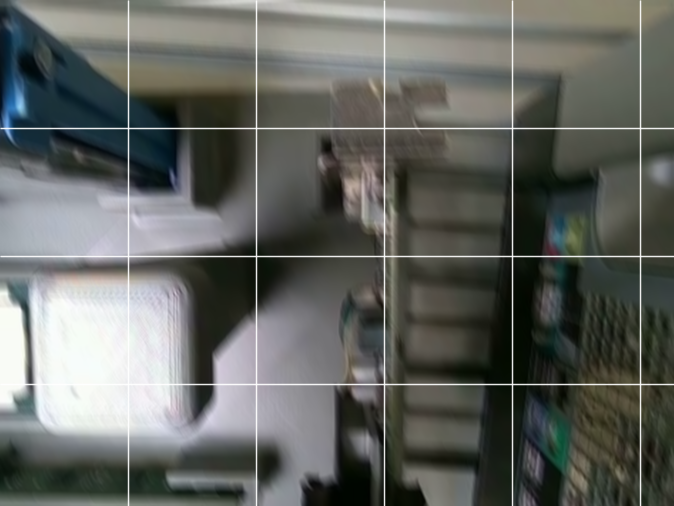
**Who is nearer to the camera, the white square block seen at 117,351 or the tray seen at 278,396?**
the white square block

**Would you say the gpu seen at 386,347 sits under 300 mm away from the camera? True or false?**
true

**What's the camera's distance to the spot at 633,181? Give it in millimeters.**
164 mm

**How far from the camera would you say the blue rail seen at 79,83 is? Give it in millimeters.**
116 mm

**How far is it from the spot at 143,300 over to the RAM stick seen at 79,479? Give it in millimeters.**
178 mm

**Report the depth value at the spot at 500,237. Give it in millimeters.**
234 mm

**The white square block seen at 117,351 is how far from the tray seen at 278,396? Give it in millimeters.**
151 mm

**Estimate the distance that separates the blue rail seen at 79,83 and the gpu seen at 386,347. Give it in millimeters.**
88 mm

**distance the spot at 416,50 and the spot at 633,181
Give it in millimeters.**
106 mm

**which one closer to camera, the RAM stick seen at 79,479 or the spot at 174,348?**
the spot at 174,348

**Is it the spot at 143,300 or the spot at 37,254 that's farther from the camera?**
the spot at 37,254

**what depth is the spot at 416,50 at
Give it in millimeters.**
232 mm

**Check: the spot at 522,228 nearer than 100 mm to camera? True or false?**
false

